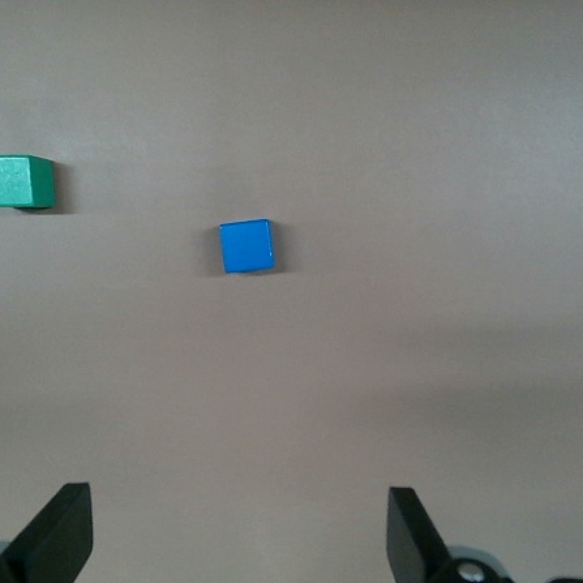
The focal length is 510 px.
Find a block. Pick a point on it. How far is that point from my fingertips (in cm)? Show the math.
Where the fingertips would meet: pixel (245, 498), depth ≈ 16.4 cm
Block: pixel (18, 181), depth ≈ 49.4 cm
Forward = object depth - fingertip depth = 49.4 - 16.4 = 33.0 cm
Right of the fingertips ≈ -24.5 cm
Down from the fingertips ≈ -19.1 cm
Distance = √(forward² + right² + down²) = √(33.0² + (-24.5)² + (-19.1)²) = 45.3 cm
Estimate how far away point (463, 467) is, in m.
0.599
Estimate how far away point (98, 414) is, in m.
0.590
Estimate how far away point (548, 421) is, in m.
0.588
